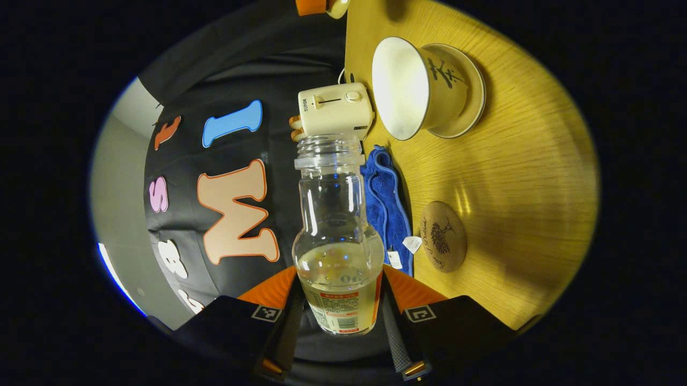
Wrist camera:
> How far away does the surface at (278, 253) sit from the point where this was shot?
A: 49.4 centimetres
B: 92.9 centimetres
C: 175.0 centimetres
A
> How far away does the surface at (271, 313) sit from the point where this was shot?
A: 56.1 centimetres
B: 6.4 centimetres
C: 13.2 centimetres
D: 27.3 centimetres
B
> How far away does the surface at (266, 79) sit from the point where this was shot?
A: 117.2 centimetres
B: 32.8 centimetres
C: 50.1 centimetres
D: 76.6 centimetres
C
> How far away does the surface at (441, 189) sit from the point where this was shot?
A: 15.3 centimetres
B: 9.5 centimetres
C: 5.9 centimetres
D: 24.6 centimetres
A
